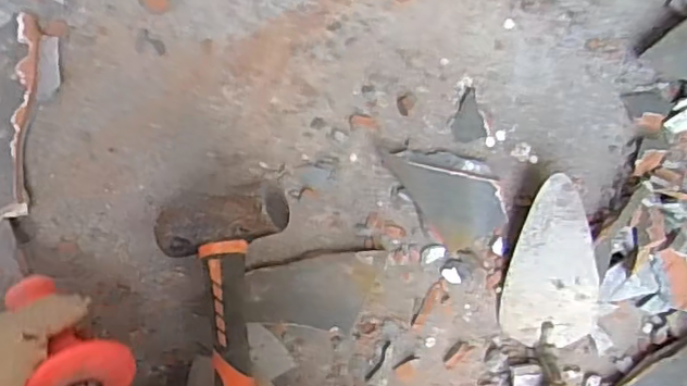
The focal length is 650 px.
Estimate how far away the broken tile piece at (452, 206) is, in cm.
55.8
